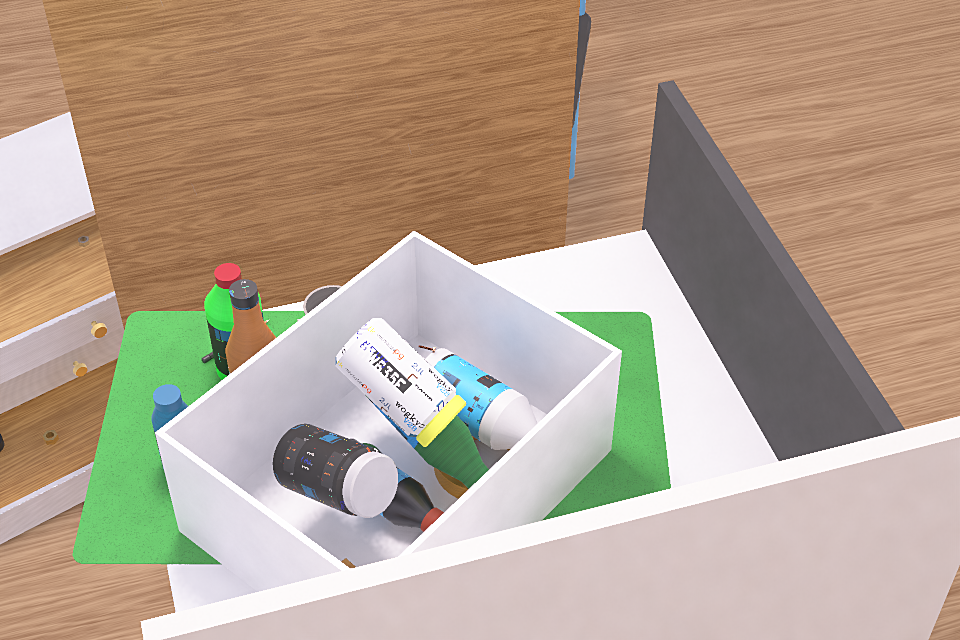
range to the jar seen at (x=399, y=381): 152 centimeters
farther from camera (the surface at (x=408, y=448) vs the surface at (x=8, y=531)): The surface at (x=8, y=531)
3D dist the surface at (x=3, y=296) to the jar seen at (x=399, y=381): 137 centimeters
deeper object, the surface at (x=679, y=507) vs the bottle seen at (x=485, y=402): The bottle seen at (x=485, y=402)
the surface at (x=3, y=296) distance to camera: 263 centimeters
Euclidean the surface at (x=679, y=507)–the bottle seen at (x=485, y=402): 50 centimeters
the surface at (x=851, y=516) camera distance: 124 centimeters
